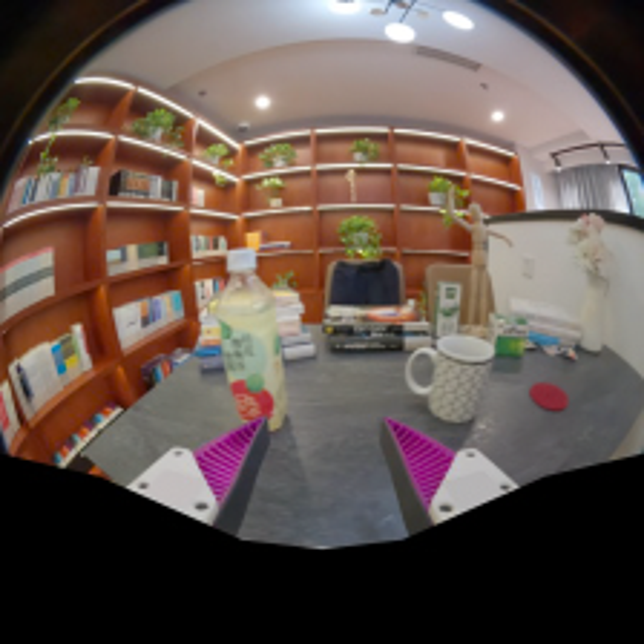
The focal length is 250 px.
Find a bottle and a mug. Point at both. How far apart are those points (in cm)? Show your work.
Bottle: at (251, 346), depth: about 24.6 cm
Mug: at (452, 378), depth: about 25.9 cm
Difference in the image plane: about 22.6 cm
Depth difference = 25.9 - 24.6 = 1.3 cm
Straight-line distance = sqrt(difference in the image plane^2 + depth difference^2) = sqrt(22.6^2 + 1.3^2) = 22.6 cm
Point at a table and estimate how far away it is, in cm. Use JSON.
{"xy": [332, 432], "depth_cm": 28.0}
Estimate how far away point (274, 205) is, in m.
2.38
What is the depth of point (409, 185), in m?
2.21
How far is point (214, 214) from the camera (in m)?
2.01
